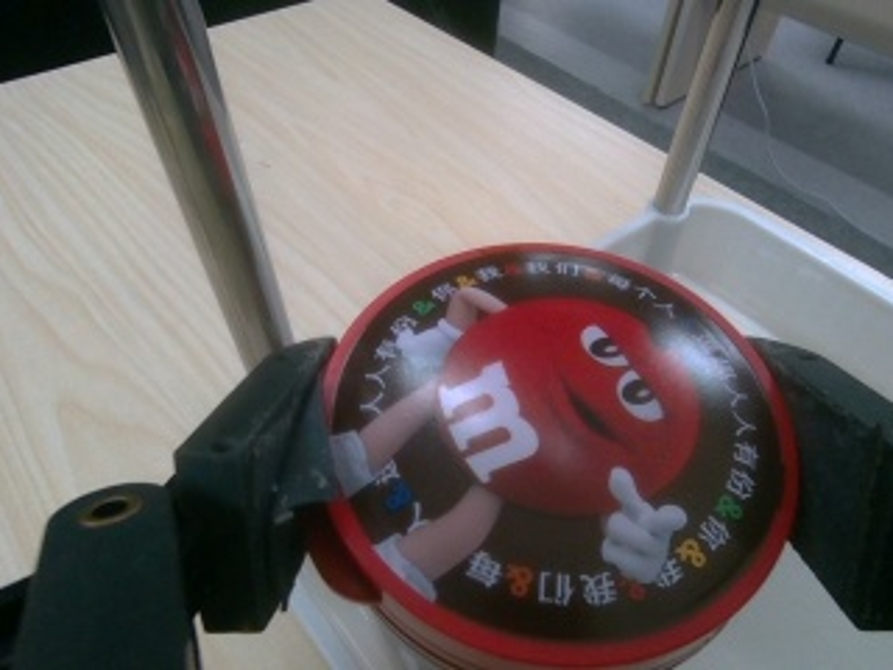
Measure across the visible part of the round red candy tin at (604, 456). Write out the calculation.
Physical size ≈ 6.1 cm
Opposite edges: (333, 456), (793, 456)
Size in pixels = 793 − 333 = 460 px
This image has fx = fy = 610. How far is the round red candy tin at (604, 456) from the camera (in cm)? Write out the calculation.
Depth = focal length × physical size / size in pixels = 610 × 6.1 / 460 = 8.1 cm
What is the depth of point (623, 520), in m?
0.07
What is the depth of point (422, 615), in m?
0.07
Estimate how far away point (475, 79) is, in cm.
42.8
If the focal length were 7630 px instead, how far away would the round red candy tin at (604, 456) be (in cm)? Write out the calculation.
Depth = focal length × physical size / size in pixels = 7630 × 6.1 / 460 = 101.2 cm
